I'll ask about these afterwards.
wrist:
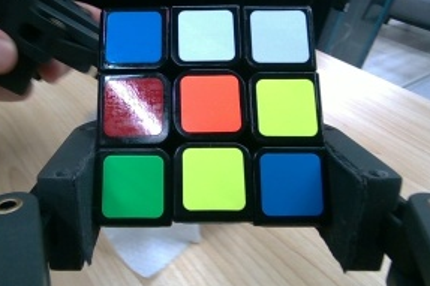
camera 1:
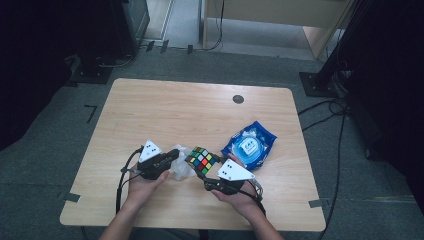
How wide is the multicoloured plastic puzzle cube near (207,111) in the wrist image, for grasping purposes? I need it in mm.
Just about 59 millimetres.
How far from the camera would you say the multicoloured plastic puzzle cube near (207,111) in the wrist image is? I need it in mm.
Roughly 87 millimetres.
